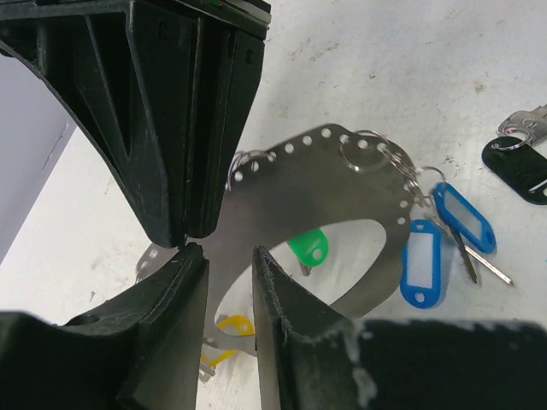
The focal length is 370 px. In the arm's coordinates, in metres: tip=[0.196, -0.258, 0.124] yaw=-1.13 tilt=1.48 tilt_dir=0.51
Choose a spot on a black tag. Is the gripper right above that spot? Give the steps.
Black tag: at (526, 171)
Spot straight below the gripper: (226, 251)
Error right in the image ≈ 0.121 m
Error up in the image ≈ 0.062 m
Image right, in the arm's axes = (cos(yaw), sin(yaw)) = (cos(-1.13), sin(-1.13)) = (0.427, -0.904)
Image up, in the arm's axes = (-sin(yaw), cos(yaw)) = (0.904, 0.427)
Move = error right × image right + error up × image up = 0.121 × (0.427, -0.904) + 0.062 × (0.904, 0.427) = (0.108, -0.083) m
Goal = tip + move = (0.196, -0.258) + (0.108, -0.083) = (0.304, -0.341) m
Length of the move = √(0.108² + (-0.083)²) = 0.136 m
Lined up (within 0.02 m)? 0.136 ≥ 0.02, so no
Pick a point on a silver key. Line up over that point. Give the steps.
Silver key: at (534, 120)
Spot straight below the gripper: (226, 251)
Error right in the image ≈ 0.135 m
Error up in the image ≈ 0.094 m
Image right, in the arm's axes = (cos(yaw), sin(yaw)) = (cos(-1.13), sin(-1.13)) = (0.427, -0.904)
Image up, in the arm's axes = (-sin(yaw), cos(yaw)) = (0.904, 0.427)
Move = error right × image right + error up × image up = 0.135 × (0.427, -0.904) + 0.094 × (0.904, 0.427) = (0.143, -0.082) m
Goal = tip + move = (0.196, -0.258) + (0.143, -0.082) = (0.339, -0.340) m
Length of the move = √(0.143² + (-0.082)²) = 0.165 m
Lined up to begin with (within 0.02 m)? 0.165 ≥ 0.02, so no
